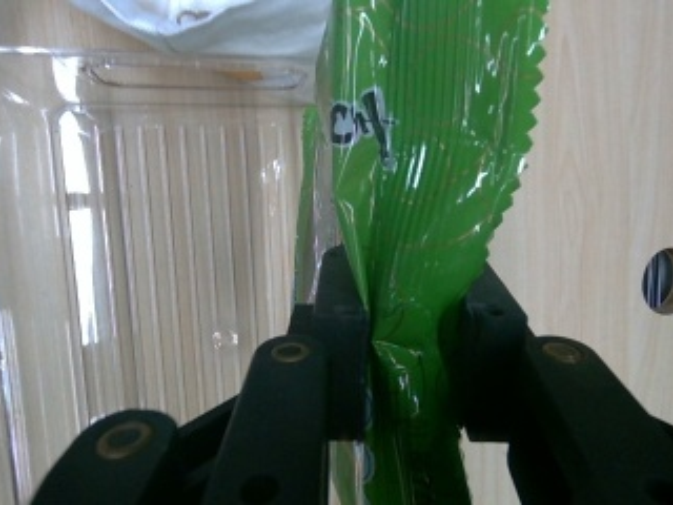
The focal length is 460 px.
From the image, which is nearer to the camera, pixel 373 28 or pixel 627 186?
pixel 373 28

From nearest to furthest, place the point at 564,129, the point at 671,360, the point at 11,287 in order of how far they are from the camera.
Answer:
the point at 11,287 → the point at 564,129 → the point at 671,360

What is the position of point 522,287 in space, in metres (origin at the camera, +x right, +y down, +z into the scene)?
(0.123, 0.023, 0.295)

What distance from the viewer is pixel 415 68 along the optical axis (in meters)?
0.07

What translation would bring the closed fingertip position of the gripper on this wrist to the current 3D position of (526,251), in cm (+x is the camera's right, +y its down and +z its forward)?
(11.0, -0.7, 18.1)

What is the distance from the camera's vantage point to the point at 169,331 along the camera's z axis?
0.25m

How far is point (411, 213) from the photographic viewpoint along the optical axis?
7.6cm

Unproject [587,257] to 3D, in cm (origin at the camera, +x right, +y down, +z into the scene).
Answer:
(17.2, 0.4, 30.3)

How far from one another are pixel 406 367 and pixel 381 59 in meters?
0.05

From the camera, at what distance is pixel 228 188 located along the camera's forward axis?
252 millimetres

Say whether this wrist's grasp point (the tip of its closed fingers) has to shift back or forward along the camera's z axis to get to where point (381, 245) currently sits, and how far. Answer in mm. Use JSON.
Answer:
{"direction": "back", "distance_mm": 34}

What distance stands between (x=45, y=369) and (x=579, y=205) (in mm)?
331

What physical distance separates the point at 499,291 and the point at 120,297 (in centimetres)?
22.0

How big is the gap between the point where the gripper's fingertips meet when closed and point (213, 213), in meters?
0.16

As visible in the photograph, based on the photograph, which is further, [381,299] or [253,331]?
[253,331]

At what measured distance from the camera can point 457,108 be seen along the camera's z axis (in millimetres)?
73

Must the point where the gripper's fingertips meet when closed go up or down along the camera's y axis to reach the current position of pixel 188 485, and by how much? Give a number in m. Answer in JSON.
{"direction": "down", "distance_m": 0.024}

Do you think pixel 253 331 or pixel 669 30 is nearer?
pixel 253 331

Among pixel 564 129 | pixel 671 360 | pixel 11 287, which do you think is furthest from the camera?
pixel 671 360

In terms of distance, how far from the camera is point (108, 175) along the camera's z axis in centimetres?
24.0

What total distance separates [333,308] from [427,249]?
0.061 ft

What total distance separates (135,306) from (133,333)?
0.01 meters

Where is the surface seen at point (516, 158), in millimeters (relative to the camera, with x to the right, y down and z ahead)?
(30, -16, 75)

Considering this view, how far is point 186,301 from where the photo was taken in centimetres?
25.4

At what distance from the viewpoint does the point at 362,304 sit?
7.7 cm

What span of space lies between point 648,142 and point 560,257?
10.4cm

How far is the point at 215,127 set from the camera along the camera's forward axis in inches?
9.77
